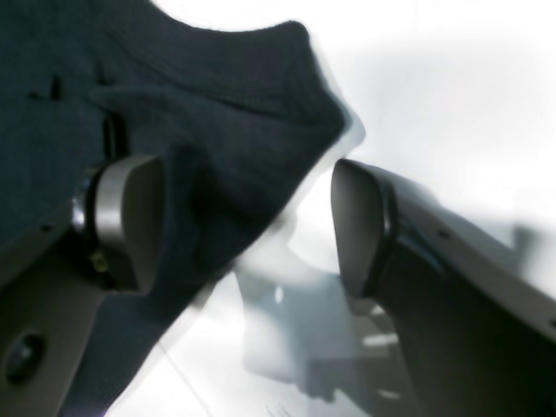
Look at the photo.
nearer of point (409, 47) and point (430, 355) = point (430, 355)
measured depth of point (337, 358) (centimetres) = 12.8
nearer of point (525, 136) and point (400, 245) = point (400, 245)
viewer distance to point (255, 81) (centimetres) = 11.4
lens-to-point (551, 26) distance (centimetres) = 9.4
